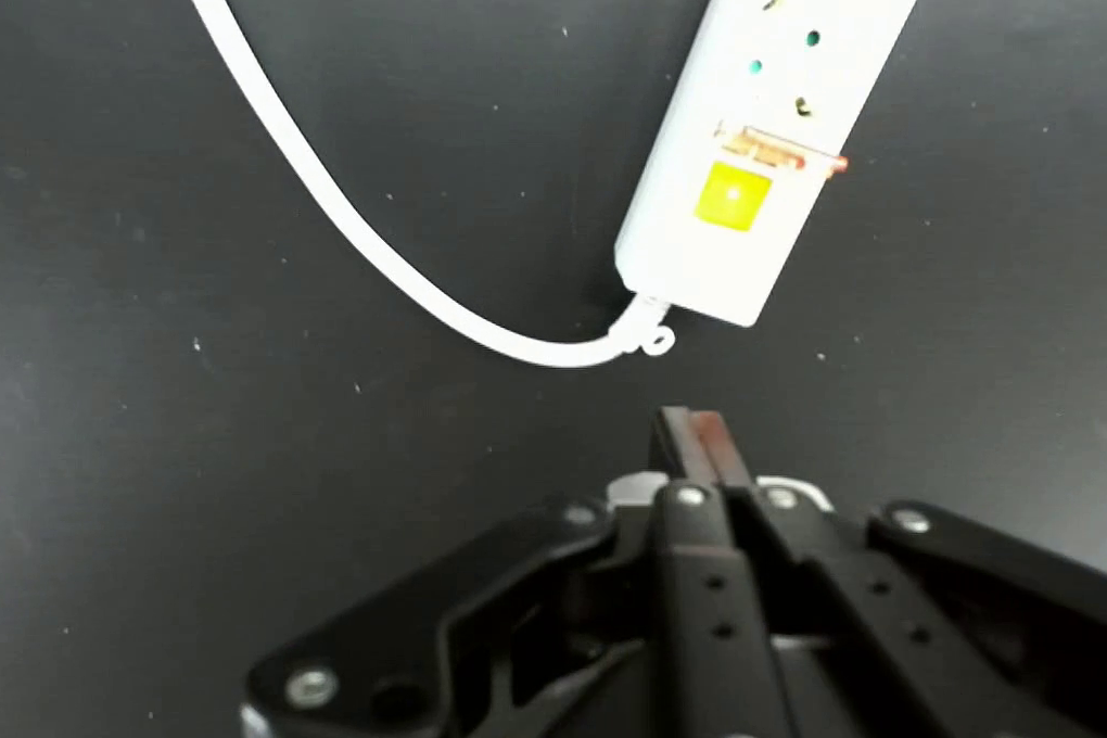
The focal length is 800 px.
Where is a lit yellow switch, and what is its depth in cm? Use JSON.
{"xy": [734, 198], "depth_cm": 26.1}
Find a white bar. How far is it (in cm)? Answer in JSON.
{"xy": [702, 259], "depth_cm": 27.1}
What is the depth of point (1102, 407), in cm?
34.0
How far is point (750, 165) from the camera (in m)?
0.257
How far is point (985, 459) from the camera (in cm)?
35.1
